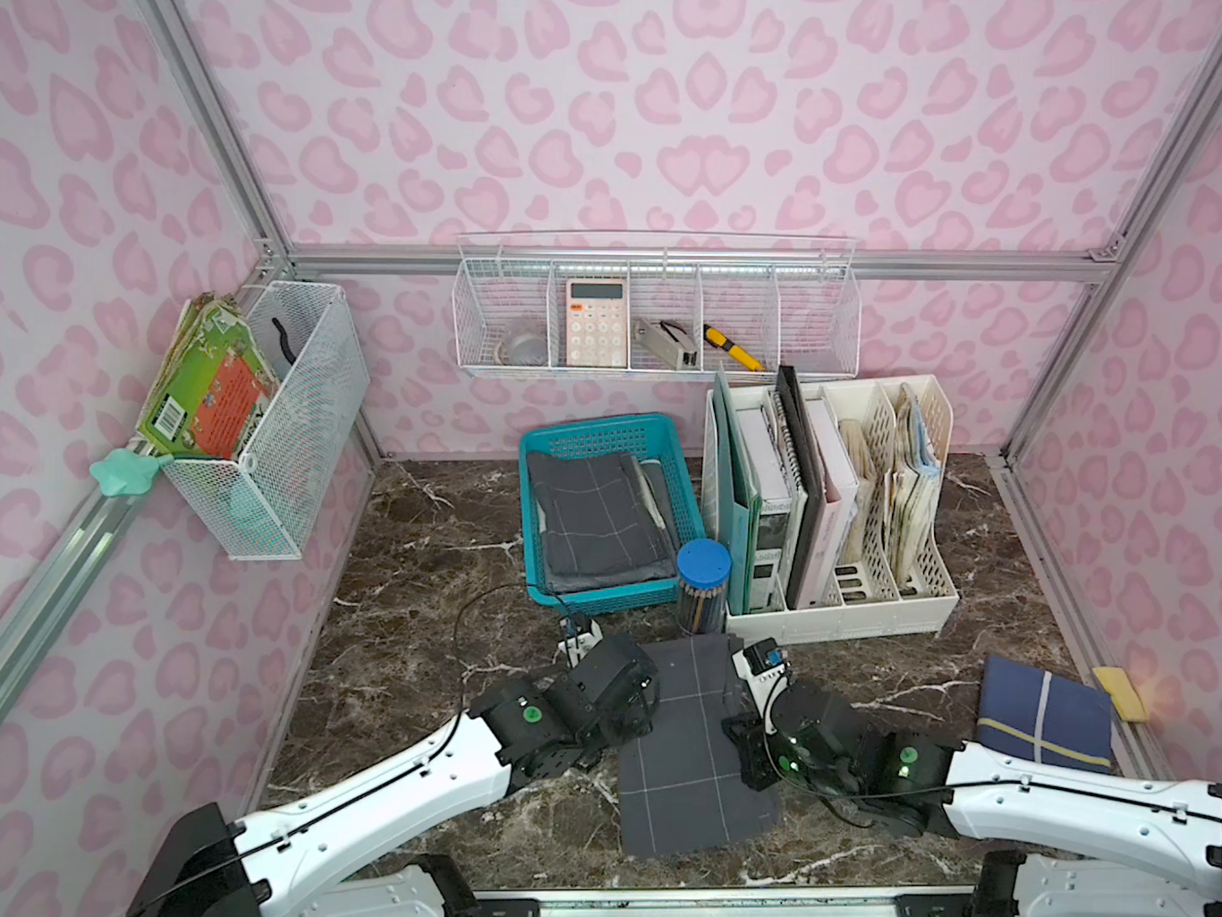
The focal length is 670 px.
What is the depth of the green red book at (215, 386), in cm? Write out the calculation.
Real span ≈ 17.0 cm
Endpoints: (188, 457), (242, 314)
Span in pixels = √((242 - 188)² + (457 - 314)²) = 153 px
Depth = focal length × real span / span in pixels = 670 × 17.0 / 153 = 74.4 cm
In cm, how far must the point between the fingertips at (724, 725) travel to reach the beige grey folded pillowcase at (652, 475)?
48.5
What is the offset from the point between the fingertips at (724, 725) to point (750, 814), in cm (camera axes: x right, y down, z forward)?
3.4, 11.6, 2.3
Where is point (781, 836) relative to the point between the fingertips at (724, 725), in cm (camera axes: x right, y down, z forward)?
7.2, 14.0, 1.8
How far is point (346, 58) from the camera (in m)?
0.790
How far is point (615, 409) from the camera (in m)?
1.201
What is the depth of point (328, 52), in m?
0.786
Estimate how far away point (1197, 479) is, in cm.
87.3
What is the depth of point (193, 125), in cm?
80.2
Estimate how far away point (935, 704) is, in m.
0.925
